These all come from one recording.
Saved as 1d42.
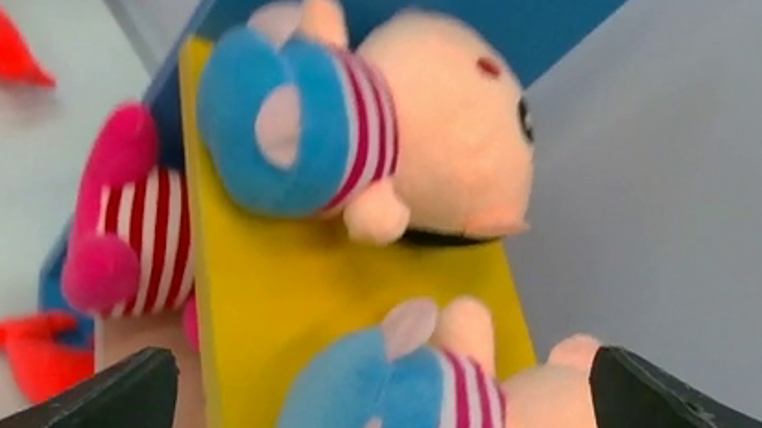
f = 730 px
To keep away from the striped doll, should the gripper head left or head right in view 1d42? right
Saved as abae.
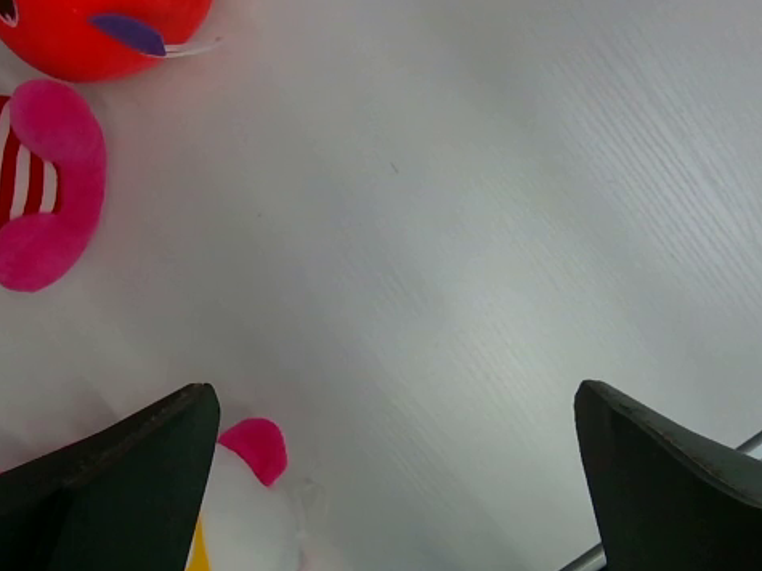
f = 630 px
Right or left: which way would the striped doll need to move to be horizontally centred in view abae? right
